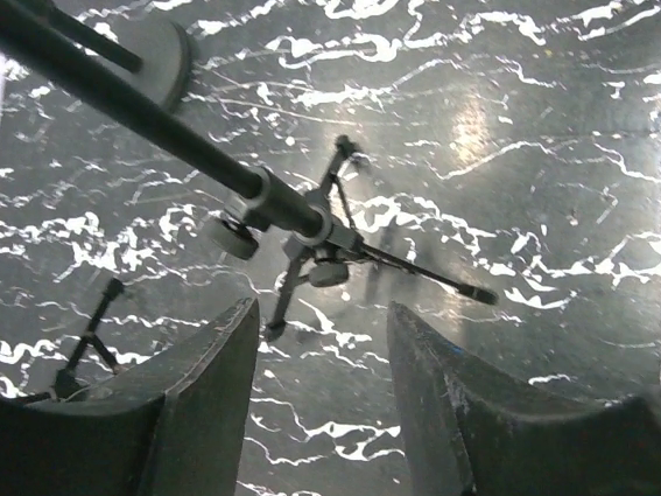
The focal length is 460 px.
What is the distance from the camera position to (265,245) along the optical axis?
1.237 feet

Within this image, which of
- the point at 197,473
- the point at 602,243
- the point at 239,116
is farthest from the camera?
the point at 239,116

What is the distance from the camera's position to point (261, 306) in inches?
14.68

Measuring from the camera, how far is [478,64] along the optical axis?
317mm

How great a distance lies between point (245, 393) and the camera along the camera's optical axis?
0.412ft

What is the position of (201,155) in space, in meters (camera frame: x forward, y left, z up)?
(0.148, 0.042, 0.030)

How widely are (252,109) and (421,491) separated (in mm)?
360

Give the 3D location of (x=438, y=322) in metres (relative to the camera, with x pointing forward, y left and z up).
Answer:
(0.309, -0.073, -0.051)

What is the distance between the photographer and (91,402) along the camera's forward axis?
6.6cm

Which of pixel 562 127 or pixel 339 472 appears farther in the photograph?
pixel 339 472

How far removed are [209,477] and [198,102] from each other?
399 millimetres

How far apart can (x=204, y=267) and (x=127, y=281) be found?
9.8 centimetres

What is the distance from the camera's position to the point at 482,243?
303 mm

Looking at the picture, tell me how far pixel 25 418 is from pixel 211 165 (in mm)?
122

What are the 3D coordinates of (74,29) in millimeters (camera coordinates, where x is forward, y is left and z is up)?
(379, 214, 182)

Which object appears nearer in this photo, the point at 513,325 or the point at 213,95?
the point at 513,325

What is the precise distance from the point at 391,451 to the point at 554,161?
220 mm

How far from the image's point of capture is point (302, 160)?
1.217 feet

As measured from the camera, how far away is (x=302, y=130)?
14.73 inches

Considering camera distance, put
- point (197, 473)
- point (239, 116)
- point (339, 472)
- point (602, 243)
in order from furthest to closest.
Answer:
point (239, 116)
point (339, 472)
point (602, 243)
point (197, 473)

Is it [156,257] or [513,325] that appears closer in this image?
[513,325]

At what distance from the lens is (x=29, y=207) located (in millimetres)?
530

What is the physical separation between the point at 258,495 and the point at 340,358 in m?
0.132
